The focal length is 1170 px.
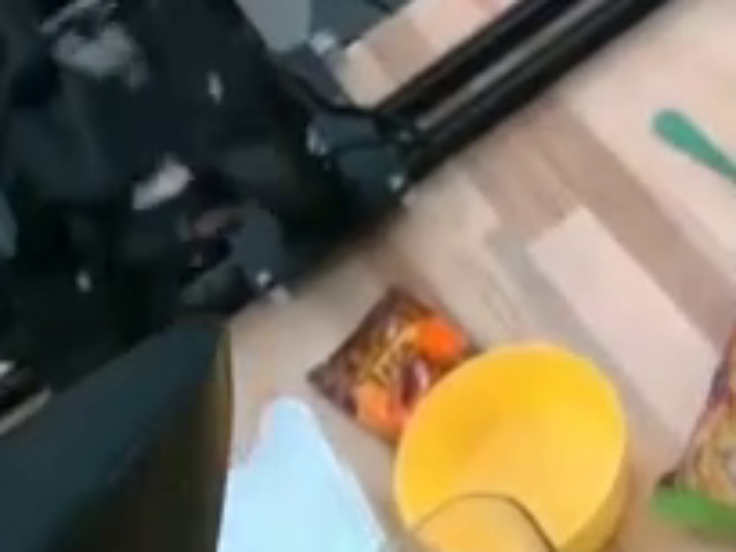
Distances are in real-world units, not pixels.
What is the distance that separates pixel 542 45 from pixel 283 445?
1.141 ft

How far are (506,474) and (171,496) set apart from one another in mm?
532

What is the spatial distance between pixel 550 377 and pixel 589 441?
4.1 cm

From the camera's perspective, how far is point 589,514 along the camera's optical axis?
0.544 m

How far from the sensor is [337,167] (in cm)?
77.2

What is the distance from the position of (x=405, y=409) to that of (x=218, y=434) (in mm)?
580

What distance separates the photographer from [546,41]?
0.793 meters

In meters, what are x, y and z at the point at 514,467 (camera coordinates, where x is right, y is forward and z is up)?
(0.075, 0.605, -0.096)

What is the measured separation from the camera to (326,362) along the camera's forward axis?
731 mm

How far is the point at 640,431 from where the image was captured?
0.602 metres

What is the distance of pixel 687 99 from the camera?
2.360 feet

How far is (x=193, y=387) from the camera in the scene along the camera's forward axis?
0.296ft

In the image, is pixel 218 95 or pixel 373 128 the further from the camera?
pixel 373 128

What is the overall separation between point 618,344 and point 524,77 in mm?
225

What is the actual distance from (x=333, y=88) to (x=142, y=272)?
1.512ft

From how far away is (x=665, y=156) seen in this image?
70.0cm

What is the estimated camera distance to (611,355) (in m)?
0.636

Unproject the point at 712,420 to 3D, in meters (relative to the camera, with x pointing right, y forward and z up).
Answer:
(0.159, 0.544, -0.066)

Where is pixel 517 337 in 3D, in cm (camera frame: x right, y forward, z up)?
(8.6, 67.5, -3.4)
